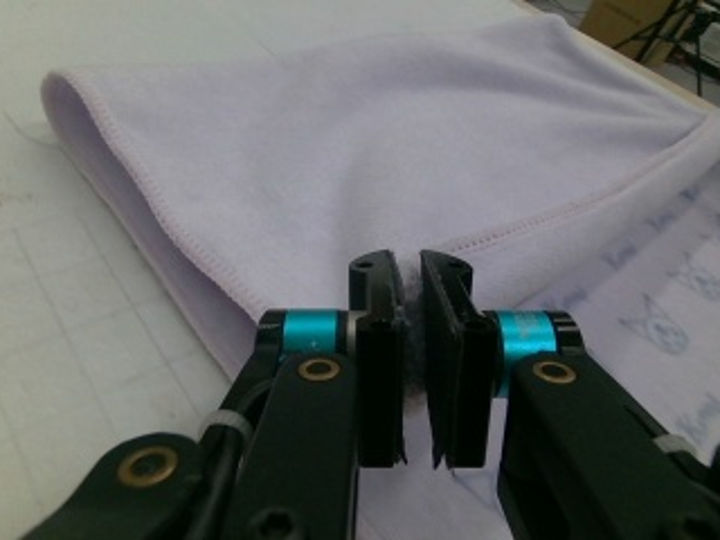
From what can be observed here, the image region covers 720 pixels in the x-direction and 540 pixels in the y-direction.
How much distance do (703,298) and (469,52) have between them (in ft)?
0.610

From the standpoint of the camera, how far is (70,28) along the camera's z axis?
0.257m

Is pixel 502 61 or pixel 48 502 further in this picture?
pixel 502 61

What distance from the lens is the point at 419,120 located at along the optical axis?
0.814 feet

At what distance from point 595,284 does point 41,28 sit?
0.301 m

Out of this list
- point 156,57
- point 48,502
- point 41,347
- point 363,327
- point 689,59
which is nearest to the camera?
point 363,327

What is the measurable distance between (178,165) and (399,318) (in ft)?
0.403

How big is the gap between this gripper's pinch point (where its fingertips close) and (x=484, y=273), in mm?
55

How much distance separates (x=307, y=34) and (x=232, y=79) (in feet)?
0.407

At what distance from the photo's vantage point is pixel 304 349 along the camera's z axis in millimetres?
83

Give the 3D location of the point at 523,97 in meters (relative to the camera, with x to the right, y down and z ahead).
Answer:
(0.099, -0.105, 0.296)

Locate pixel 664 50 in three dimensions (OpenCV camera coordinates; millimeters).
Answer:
(1613, -1161, 2568)

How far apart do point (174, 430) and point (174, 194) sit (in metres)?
0.075

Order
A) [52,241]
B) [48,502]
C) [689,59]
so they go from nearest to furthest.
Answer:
[48,502], [52,241], [689,59]

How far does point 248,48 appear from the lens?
0.946 feet

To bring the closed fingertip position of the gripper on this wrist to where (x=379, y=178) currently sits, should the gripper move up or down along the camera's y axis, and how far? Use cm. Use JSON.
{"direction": "up", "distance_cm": 4.6}

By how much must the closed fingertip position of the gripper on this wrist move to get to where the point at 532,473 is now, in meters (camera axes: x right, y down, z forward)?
(0.015, 0.021, -0.045)

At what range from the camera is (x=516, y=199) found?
221 millimetres

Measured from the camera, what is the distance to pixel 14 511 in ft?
0.356

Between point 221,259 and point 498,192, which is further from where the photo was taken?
point 498,192

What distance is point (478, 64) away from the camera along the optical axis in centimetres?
29.4

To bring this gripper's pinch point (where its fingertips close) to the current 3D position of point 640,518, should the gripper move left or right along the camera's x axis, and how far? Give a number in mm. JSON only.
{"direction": "right", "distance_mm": 18}

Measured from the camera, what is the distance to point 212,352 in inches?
5.50

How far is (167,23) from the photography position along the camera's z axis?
0.286m

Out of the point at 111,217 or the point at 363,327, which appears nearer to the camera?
the point at 363,327

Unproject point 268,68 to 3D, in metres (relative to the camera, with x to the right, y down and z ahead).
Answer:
(-0.044, -0.098, 0.237)

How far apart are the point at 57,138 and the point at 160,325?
104 millimetres
